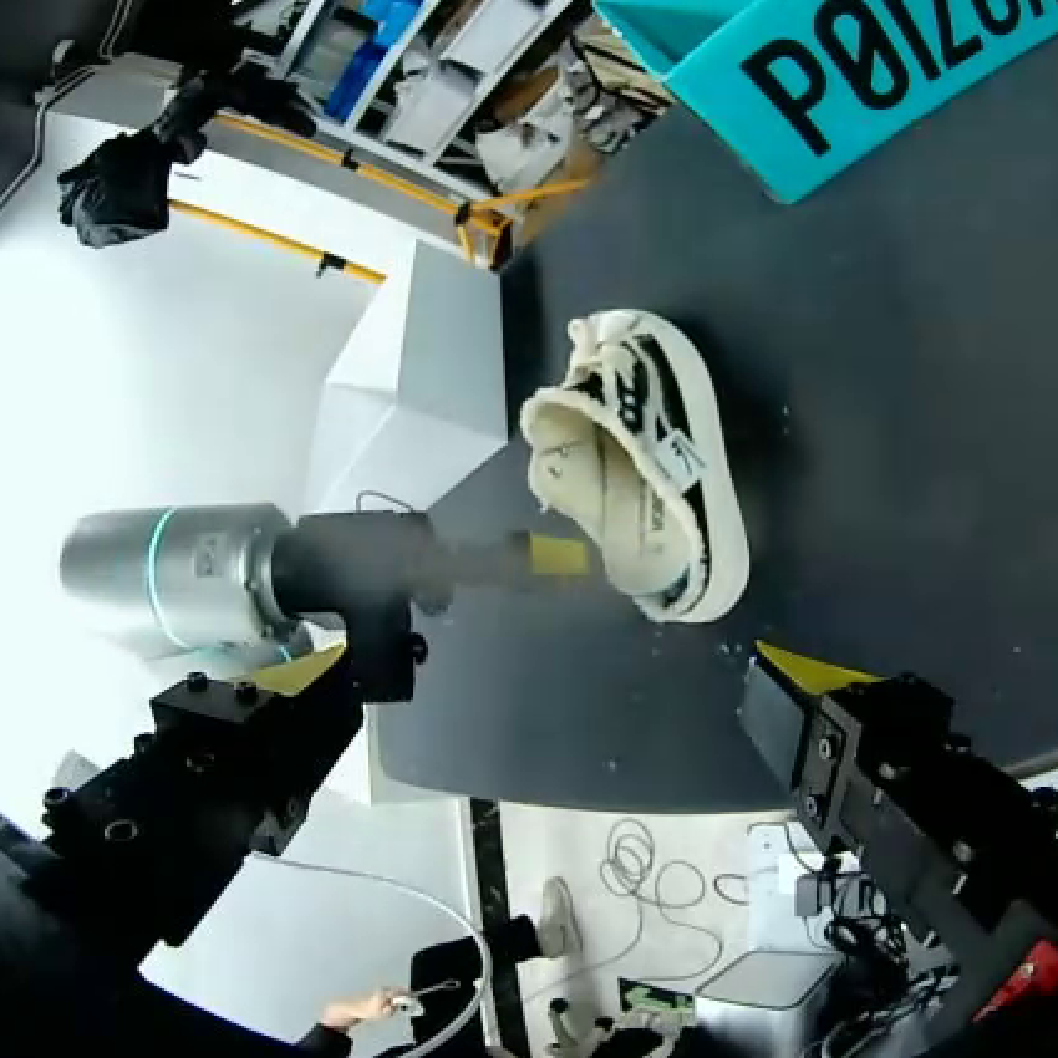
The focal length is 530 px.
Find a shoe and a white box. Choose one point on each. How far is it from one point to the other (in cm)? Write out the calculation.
Shoe: pixel (628, 439), depth ≈ 31.2 cm
White box: pixel (499, 23), depth ≈ 147.8 cm
Difference across the image ≈ 174.1 cm
Depth difference = 147.8 − 31.2 = 116.6 cm
Straight-line distance = √(difference across the image² + depth difference²) = √(174.1² + 116.6²) = 209.5 cm
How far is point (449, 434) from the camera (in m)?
0.57
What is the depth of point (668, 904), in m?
0.98
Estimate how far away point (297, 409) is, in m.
1.65
